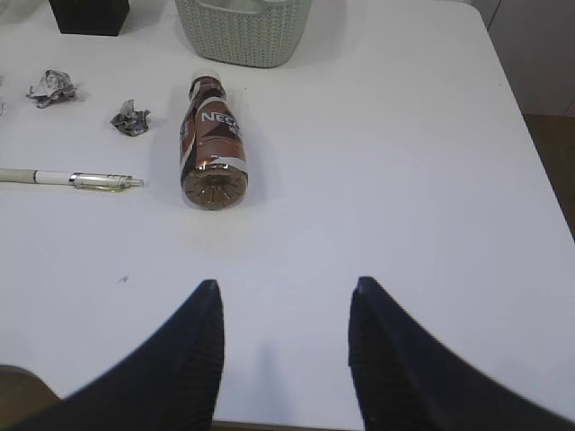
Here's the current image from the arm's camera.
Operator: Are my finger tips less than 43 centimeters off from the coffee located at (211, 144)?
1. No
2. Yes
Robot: 2. Yes
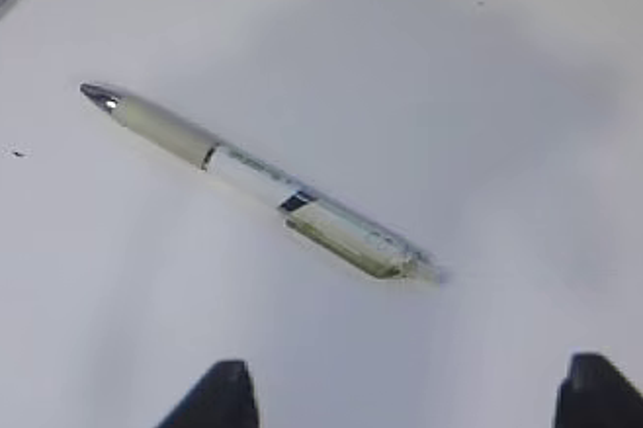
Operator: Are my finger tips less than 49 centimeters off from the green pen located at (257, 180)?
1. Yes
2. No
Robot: 1. Yes
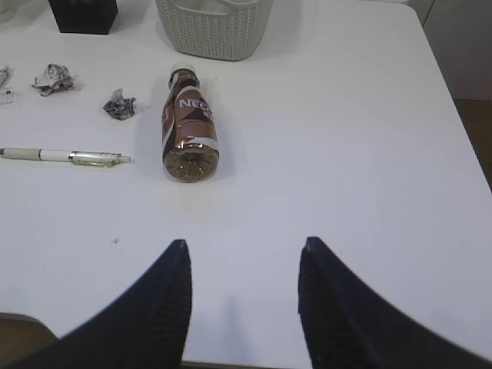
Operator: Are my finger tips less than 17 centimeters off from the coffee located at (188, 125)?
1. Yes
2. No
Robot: 2. No
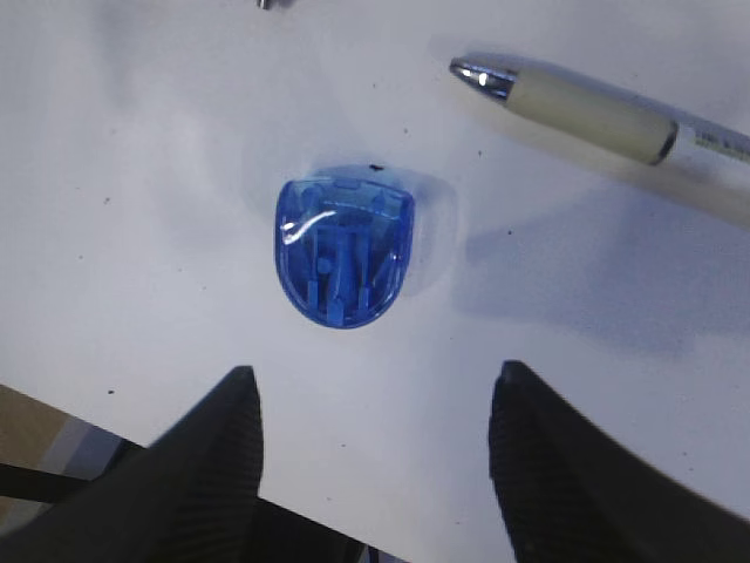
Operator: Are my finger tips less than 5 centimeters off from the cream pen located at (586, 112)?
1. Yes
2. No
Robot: 2. No
